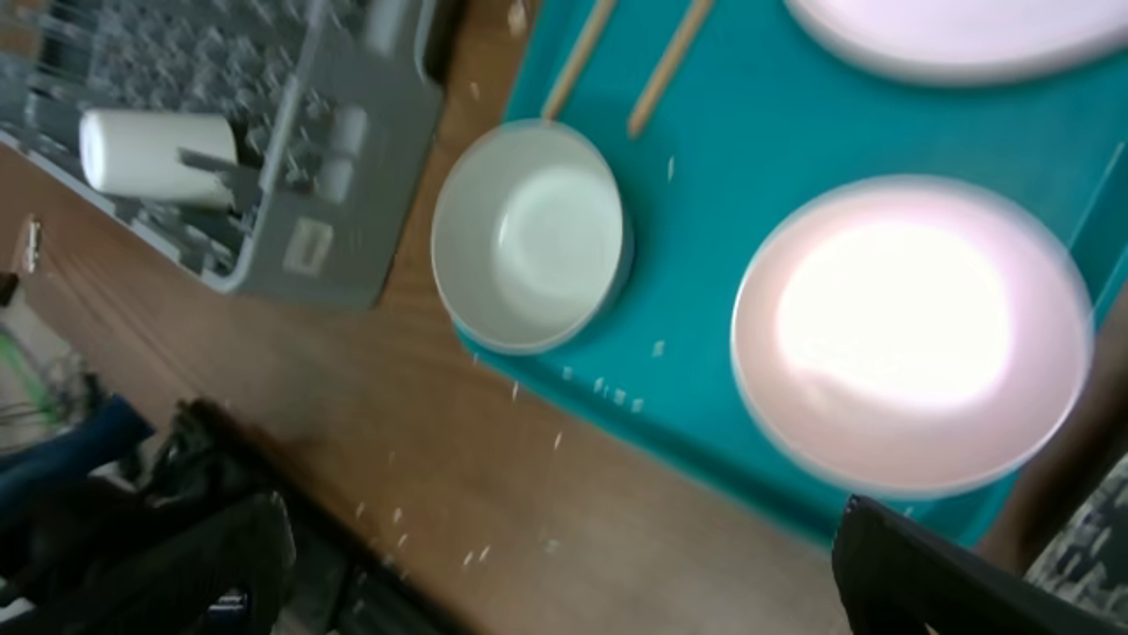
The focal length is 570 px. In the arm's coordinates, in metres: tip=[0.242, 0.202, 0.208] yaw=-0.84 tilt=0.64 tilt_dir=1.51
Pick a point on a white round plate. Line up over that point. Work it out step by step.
White round plate: at (913, 332)
Where the gripper would land: (744, 403)
Offset right in the picture: about 0.065 m
Offset up in the picture: about 0.030 m
Picture right, in the arm's axes = (cos(yaw), sin(yaw)) = (cos(-0.84), sin(-0.84)) = (0.667, -0.745)
Picture up, in the arm's axes = (-sin(yaw), cos(yaw)) = (0.745, 0.667)
Move = offset right * picture right + offset up * picture up = 0.065 * (0.667, -0.745) + 0.030 * (0.745, 0.667) = (0.066, -0.028) m
Target = tip + move = (0.242, 0.202) + (0.066, -0.028) = (0.308, 0.174) m
Length of the move = sqrt(0.066^2 + (-0.028)^2) = 0.072 m
Already lined up (within 0.02 m)? 0.072 >= 0.02, so no
